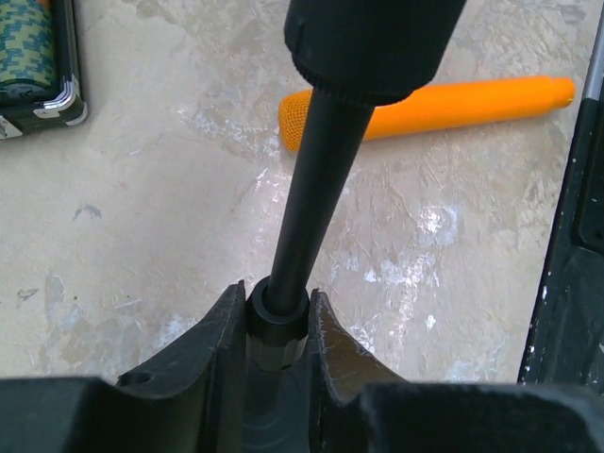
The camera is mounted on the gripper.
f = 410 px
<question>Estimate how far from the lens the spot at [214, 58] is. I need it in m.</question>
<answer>0.334 meters</answer>
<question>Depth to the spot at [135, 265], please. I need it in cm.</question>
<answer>29.0 centimeters</answer>
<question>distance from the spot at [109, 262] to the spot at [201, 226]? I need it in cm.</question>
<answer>7.0 centimeters</answer>
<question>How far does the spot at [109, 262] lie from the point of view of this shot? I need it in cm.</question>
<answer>28.9 centimeters</answer>
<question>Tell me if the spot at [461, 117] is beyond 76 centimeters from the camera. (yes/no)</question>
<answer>no</answer>
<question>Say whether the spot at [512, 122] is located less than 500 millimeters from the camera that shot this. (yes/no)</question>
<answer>yes</answer>
